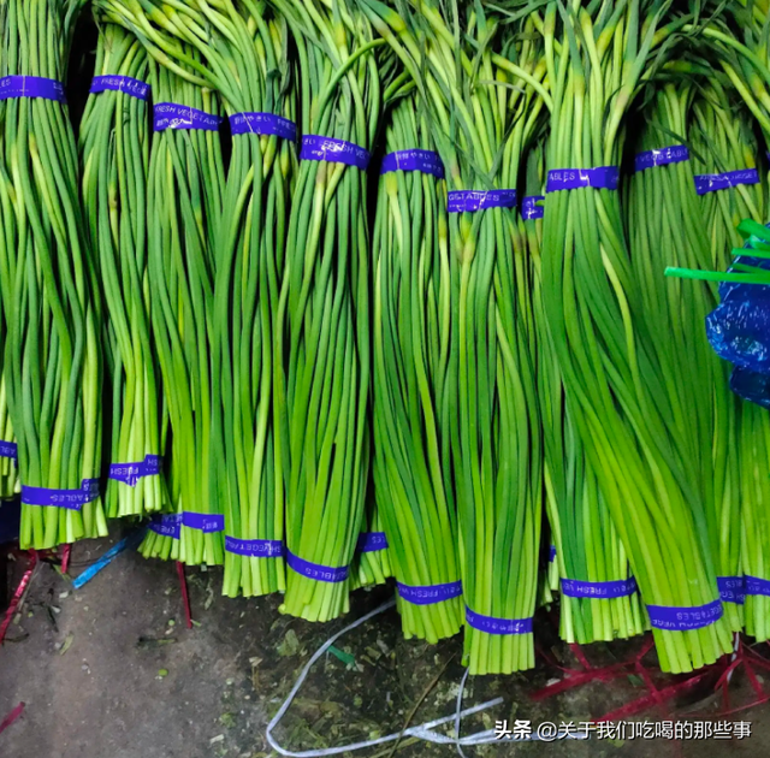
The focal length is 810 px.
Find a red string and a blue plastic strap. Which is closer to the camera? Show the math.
Red string: pixel (590, 670), depth ≈ 86.3 cm
Blue plastic strap: pixel (685, 616), depth ≈ 67.3 cm
Compare the depths: 67.3 < 86.3
Closer: blue plastic strap
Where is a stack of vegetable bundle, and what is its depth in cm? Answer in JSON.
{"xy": [683, 326], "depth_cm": 71.4}
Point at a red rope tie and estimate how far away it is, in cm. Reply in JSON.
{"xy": [184, 593], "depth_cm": 86.8}
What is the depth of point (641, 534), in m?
0.676
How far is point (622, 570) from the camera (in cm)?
69.9
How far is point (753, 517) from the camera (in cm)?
71.2
